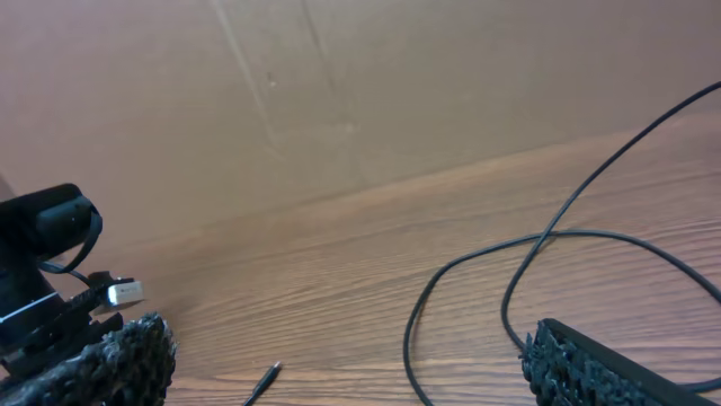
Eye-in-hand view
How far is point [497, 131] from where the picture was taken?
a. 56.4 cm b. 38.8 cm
a. 56.4 cm
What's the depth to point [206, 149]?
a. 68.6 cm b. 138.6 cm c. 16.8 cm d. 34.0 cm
a. 68.6 cm
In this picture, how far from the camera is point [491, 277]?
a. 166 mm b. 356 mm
b. 356 mm
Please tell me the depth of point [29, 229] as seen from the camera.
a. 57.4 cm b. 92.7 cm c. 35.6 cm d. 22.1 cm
c. 35.6 cm
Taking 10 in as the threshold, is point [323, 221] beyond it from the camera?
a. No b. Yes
b. Yes
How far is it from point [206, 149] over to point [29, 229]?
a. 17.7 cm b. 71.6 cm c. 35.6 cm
c. 35.6 cm
